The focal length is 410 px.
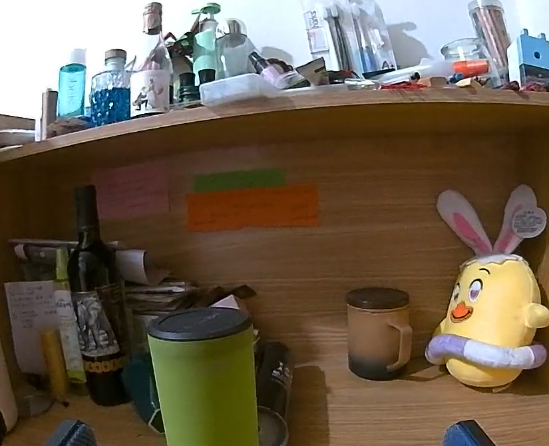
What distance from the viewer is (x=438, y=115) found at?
1.458 feet

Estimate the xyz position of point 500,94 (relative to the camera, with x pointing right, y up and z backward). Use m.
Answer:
(0.227, 0.144, -0.363)

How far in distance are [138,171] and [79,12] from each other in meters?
0.382

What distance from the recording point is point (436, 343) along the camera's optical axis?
1.579 feet

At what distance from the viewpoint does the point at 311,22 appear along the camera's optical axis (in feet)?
1.866

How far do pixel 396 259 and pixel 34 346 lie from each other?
1.898 feet

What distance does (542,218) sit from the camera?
18.68 inches

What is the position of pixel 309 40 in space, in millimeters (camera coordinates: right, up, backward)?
(51, 276, -574)

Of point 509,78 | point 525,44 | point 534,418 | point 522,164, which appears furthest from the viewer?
point 522,164

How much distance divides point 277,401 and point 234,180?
364 millimetres

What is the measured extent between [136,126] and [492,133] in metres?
0.490

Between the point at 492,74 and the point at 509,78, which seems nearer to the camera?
the point at 492,74

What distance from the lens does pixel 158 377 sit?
230mm

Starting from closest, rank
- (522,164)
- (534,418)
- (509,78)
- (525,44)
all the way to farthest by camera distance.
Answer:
(534,418)
(525,44)
(509,78)
(522,164)

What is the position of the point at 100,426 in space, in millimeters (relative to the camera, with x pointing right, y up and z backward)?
(-221, -246, -435)

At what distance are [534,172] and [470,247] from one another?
0.506ft

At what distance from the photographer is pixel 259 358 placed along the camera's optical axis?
1.642ft

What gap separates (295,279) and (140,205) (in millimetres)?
291

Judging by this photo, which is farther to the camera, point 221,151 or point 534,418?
point 221,151

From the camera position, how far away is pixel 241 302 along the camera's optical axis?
2.047 ft

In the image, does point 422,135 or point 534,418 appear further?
point 422,135

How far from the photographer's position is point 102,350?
0.482 metres

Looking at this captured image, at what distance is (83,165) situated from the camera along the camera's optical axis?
0.641m
